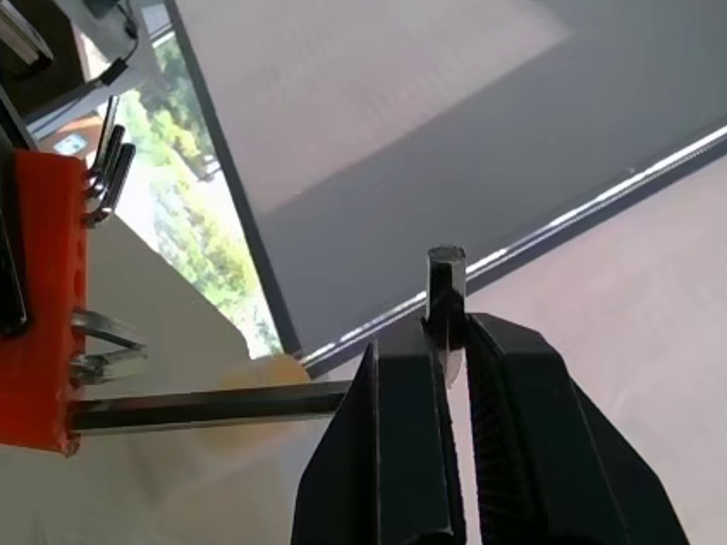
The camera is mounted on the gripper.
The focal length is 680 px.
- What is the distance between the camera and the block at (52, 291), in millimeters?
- 111 millimeters.
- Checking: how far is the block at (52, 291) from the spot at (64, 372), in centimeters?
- 1.4 centimeters.
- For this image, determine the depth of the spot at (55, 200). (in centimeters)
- 11.4 centimeters.
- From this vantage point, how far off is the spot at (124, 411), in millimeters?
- 117 millimeters.
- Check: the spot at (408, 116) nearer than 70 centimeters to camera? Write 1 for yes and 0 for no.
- 0
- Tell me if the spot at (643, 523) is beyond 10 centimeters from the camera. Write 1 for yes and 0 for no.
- 0
